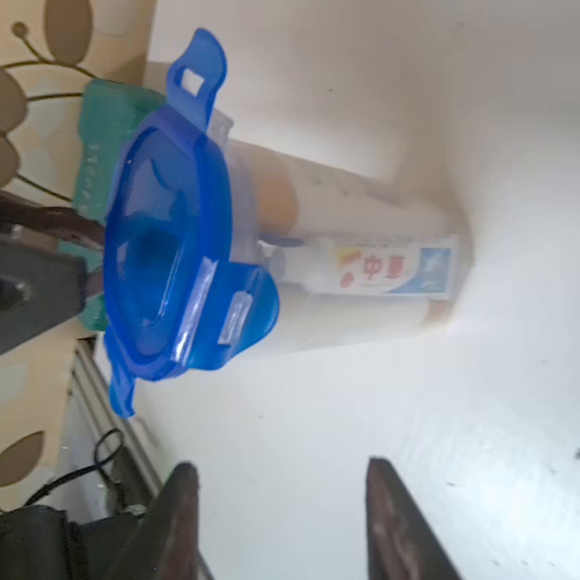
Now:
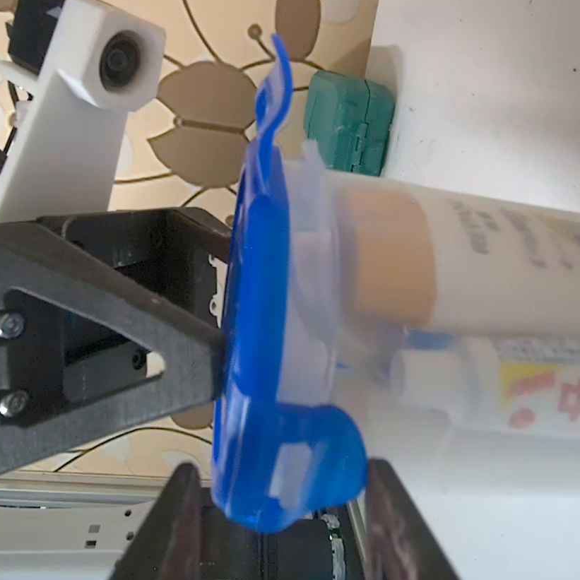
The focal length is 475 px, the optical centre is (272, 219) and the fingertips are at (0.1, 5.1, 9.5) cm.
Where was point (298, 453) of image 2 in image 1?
[243, 300]
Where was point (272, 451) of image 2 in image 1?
[227, 299]
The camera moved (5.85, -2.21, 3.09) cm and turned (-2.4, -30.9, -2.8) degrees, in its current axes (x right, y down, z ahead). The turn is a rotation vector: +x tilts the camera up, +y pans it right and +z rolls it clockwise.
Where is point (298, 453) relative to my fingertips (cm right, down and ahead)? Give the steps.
Match in image 1: (243, 300)
Lens distortion: small
With the camera's turn undone = (243, 300) rotated by (2.4, 30.9, 2.8) degrees = (513, 293)
Disparity in x = 513 − 298 = 215 px
Pixels from centre = 513 − 272 = 241 px
Depth = (focal length × move right − pixels from centre × move ahead) / disparity = (475 × 5.85 − 241 × 3.09) / 215 = (2778.75 − 744.69) / 215 = 2034.06 / 215 = 9.5 cm
Right of the camera ≈ 0.5 cm
Down from the camera ≈ 4.4 cm
Offset = (right, down, depth) − fingertips = (0.5, 4.4, 9.5) − (0.1, 5.1, 9.5) = (0.4, -0.7, 0.0) cm
Is that point where the fingertips would close? yes
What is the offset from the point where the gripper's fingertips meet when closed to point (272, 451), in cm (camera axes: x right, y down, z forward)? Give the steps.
Match in image 1: (227, 299)
Lens distortion: small
With the camera's turn undone = (227, 299) rotated by (2.4, 30.9, 2.8) degrees = (494, 289)
Disparity in x = 494 − 272 = 222 px
Pixels from centre = 494 − 272 = 222 px
Depth = (focal length × move right − pixels from centre × move ahead) / disparity = (475 × 5.85 − 222 × 3.09) / 222 = (2778.75 − 685.98) / 222 = 2092.77 / 222 = 9.4 cm
Right of the camera ≈ 0.0 cm
Down from the camera ≈ 4.3 cm
Offset = (right, down, depth) − fingertips = (0.0, 4.3, 9.4) − (0.1, 5.1, 9.5) = (-0.1, -0.8, -0.1) cm
Is that point where the fingertips would close? yes
